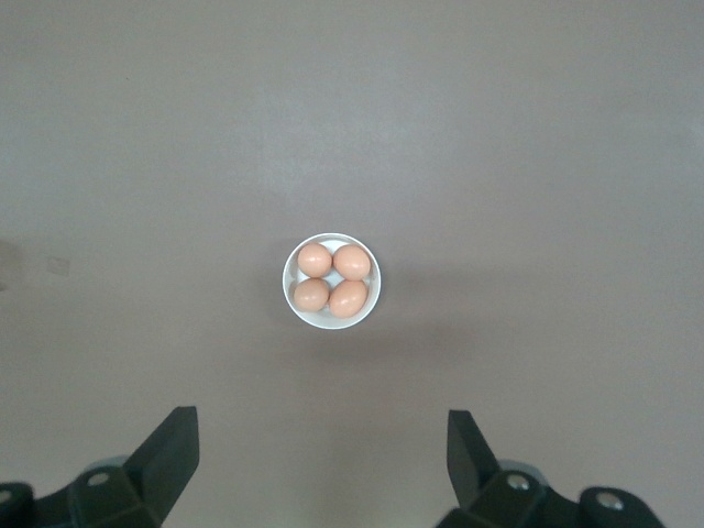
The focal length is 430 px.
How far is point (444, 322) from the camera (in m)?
0.570
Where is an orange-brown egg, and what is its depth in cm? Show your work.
Location: (311, 294)
Edges: (294, 295), (328, 295)
Apparent size = 328 - 294 = 34 px
Physical size: about 4.1 cm
Distance = focal length * physical size / apparent size = 430 * 4.1 / 34 = 51.9 cm
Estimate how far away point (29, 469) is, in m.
0.607
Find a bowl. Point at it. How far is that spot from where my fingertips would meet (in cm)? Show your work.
Where the fingertips would meet: pixel (326, 420), depth: about 16.4 cm
Bowl: pixel (323, 319), depth: about 53.4 cm
Forward = object depth - fingertip depth = 53.4 - 16.4 = 37.0 cm
Right of the fingertips: about -2.8 cm
Down from the fingertips: about 0.8 cm
Straight-line distance = sqrt(forward^2 + right^2 + down^2) = sqrt(37.0^2 + (-2.8)^2 + 0.8^2) = 37.1 cm
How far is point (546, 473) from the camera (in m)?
0.603
